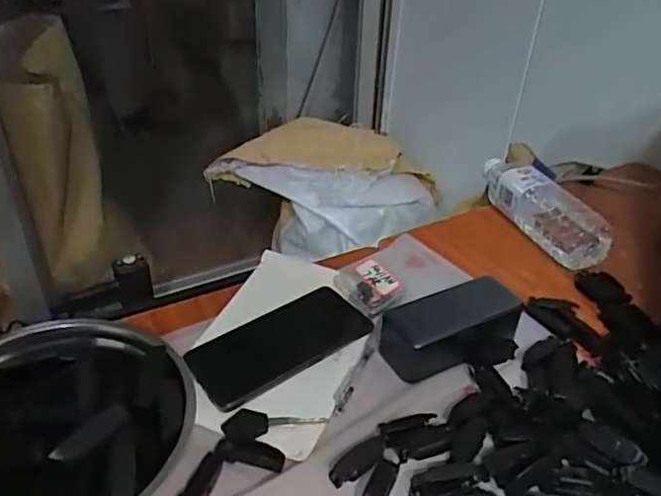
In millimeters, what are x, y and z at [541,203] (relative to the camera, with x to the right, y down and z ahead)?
(254, -54, 679)

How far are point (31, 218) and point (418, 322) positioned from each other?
3.339 ft

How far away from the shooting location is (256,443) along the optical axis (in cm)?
43.8

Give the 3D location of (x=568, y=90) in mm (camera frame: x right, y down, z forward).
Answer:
(541, -358, 1281)

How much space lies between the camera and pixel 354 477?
420mm

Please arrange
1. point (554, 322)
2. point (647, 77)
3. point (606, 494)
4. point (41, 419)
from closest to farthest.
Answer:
point (41, 419) → point (606, 494) → point (554, 322) → point (647, 77)

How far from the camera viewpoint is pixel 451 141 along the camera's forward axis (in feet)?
4.93

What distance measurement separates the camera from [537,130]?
1330mm

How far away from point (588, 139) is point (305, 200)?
67.8 centimetres

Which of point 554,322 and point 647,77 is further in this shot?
point 647,77

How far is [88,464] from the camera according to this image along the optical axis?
360 millimetres

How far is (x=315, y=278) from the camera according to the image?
0.58m

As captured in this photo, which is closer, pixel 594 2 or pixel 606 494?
pixel 606 494

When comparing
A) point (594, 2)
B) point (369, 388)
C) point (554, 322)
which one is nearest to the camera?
point (369, 388)

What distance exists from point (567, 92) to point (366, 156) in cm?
50.2

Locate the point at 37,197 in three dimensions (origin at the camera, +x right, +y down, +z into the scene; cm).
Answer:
(-62.5, -10.8, 119.5)

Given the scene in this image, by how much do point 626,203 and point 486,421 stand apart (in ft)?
1.38

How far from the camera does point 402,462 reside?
0.43 metres

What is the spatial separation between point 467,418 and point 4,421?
33.8cm

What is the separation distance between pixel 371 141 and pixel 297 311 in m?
0.68

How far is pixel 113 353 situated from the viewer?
473mm

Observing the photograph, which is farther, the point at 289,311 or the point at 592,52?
the point at 592,52

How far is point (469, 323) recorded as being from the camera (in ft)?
1.64
